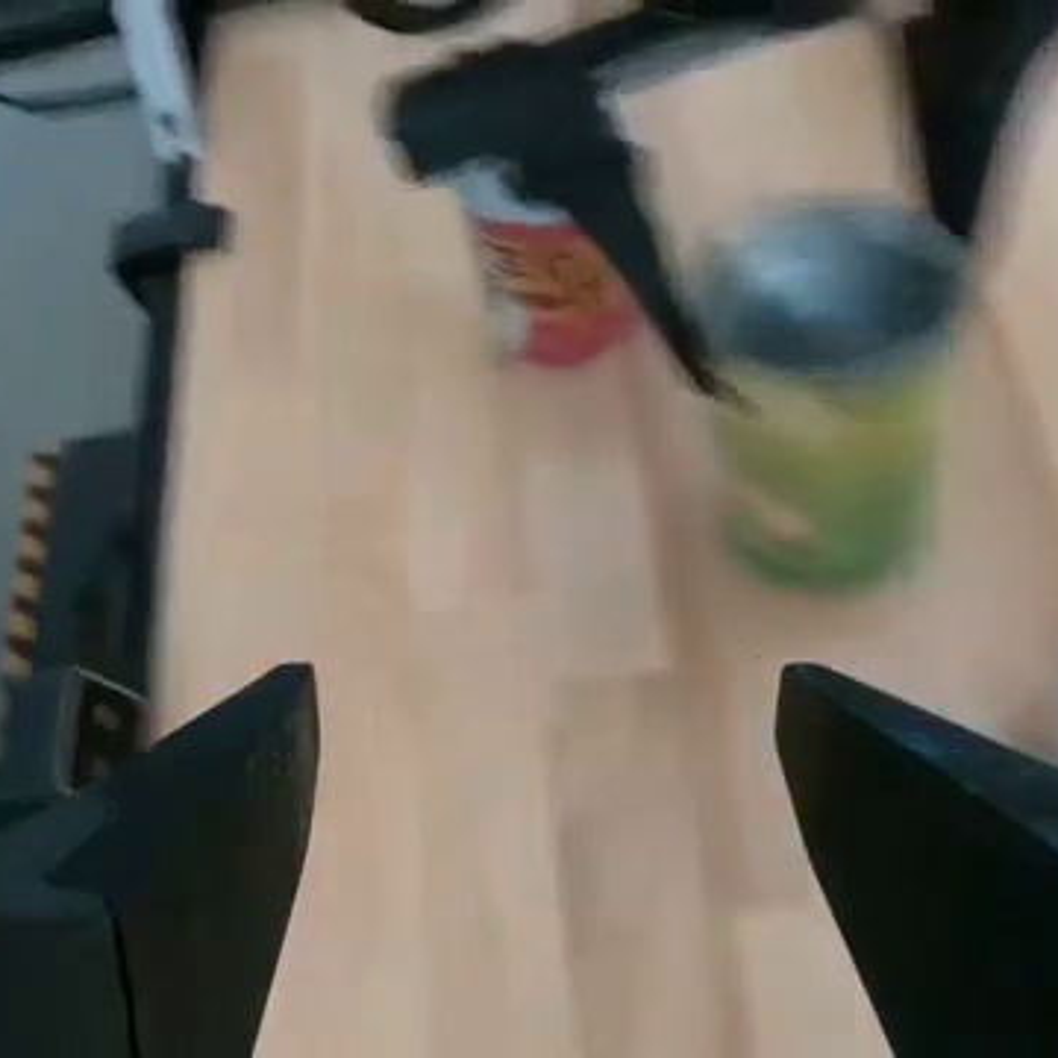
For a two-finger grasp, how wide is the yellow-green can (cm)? The physical width of the yellow-green can comes out to 5.5 cm.
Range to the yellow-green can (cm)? Measured from the camera, the yellow-green can is 24.5 cm away.
